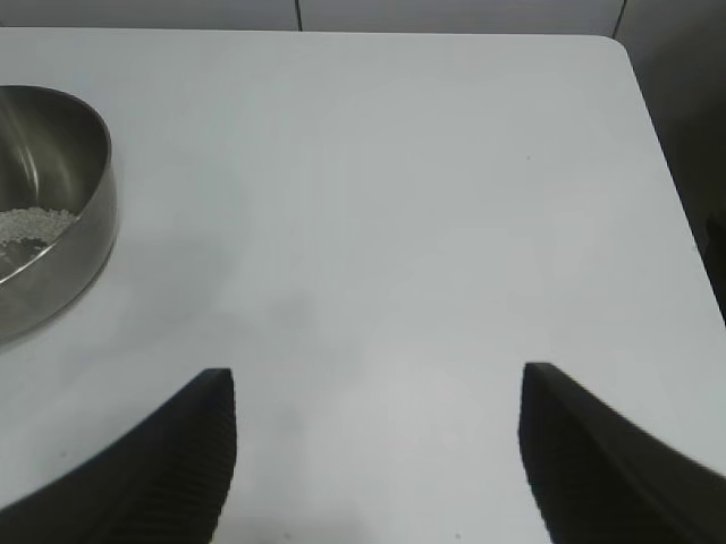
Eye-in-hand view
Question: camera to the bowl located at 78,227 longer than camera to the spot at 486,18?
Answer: no

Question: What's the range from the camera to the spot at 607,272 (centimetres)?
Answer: 42.4

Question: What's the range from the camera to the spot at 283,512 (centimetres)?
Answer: 32.1

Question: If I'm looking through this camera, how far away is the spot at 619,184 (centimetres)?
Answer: 48.1

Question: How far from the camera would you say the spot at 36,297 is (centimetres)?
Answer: 35.4

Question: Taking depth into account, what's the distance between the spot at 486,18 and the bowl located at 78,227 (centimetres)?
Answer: 49.3

